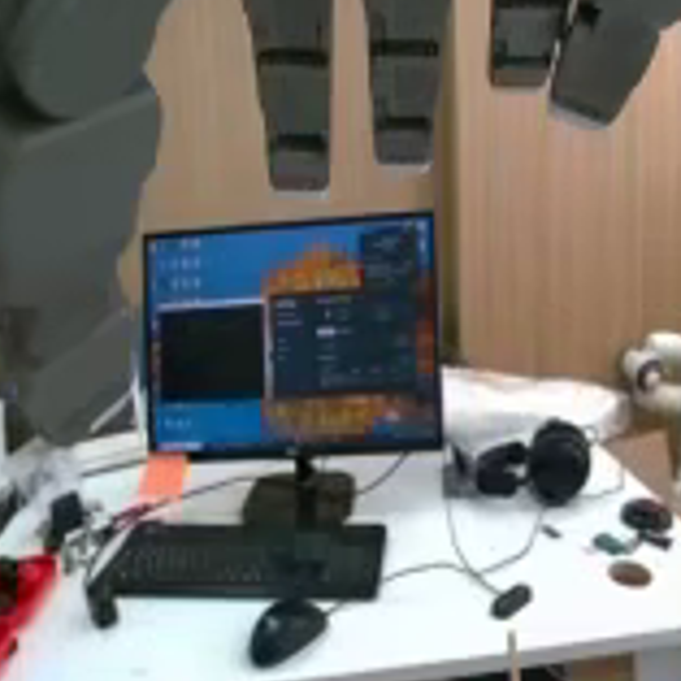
How far into the scene is the surface at [310, 227], counting from the camera? (Unit: centimetres) -> Roughly 107.0 cm.
I'd like to know the distance between the surface at [119, 461] and the surface at [457, 132]. (Unit: centimetres) -> Roughly 171.4 cm.
Find the distance between the surface at [305, 327] and the surface at [470, 661]. (Unit: centimetres) -> Roughly 51.2 cm.
What is the distance between the camera and the surface at [119, 461]? (Unit: centimetres) -> Roughly 136.6 cm.
The surface at [305, 327] or the surface at [470, 661]: which one is farther away from the camera? -> The surface at [305, 327].
